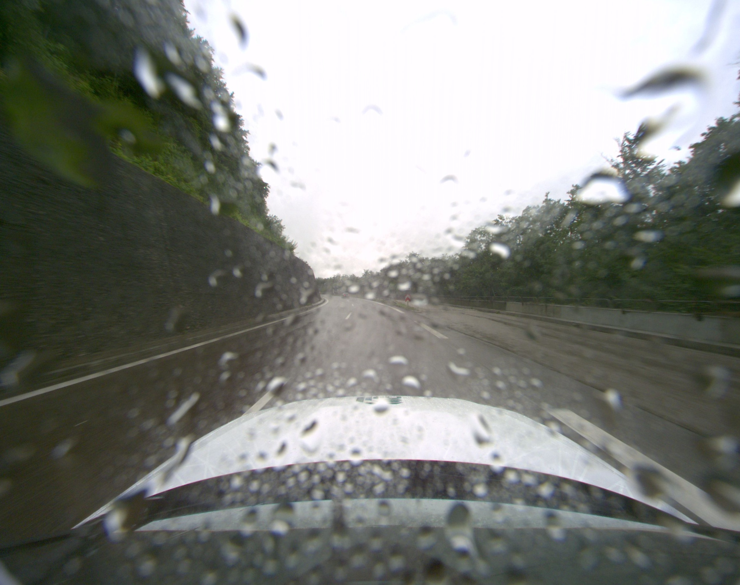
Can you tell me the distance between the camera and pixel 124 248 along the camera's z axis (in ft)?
28.0

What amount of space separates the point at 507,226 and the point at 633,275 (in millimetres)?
26767

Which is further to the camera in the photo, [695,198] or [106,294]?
[695,198]

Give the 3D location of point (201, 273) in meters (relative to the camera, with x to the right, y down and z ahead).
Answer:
(-7.80, -0.76, 12.45)

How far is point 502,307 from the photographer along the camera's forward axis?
23160 millimetres

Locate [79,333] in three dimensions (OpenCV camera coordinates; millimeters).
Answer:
(-7180, 1011, 6716)

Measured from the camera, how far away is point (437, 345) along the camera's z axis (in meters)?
7.85

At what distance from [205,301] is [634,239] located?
28094 mm

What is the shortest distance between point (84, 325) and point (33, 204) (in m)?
2.98

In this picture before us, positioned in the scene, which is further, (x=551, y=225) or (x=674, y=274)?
(x=551, y=225)

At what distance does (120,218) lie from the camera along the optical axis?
8.82 m

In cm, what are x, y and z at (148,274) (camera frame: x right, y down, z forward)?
(-760, -55, 927)

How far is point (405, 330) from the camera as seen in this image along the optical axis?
2673 cm

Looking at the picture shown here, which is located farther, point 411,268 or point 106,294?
point 411,268

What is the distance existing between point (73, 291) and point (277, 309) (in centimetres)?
1383

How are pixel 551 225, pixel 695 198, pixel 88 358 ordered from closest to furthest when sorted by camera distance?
pixel 88 358 → pixel 695 198 → pixel 551 225

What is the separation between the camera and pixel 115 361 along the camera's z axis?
6608 mm

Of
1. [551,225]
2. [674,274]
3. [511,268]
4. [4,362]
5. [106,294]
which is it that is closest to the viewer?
[4,362]

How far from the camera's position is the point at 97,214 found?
8.04 metres

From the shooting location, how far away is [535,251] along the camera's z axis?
27.0 meters

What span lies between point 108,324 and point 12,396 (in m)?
3.54

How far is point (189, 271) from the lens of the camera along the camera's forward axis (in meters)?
11.5

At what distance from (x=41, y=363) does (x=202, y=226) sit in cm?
910
